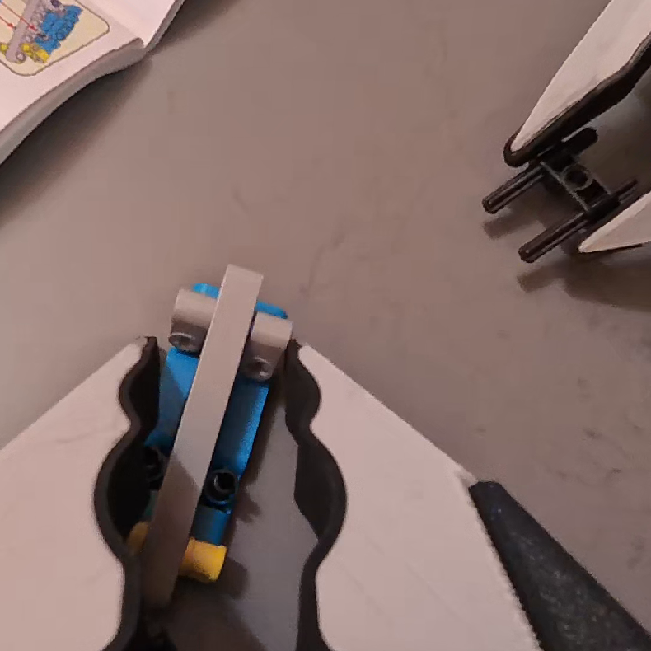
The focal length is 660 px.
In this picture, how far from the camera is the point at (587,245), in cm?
17.2cm.

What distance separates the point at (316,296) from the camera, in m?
0.169m.

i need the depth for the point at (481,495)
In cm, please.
9.4cm.

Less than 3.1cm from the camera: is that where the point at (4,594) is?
No.

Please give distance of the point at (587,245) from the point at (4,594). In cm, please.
15.0cm.

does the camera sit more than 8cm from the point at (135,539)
Yes.

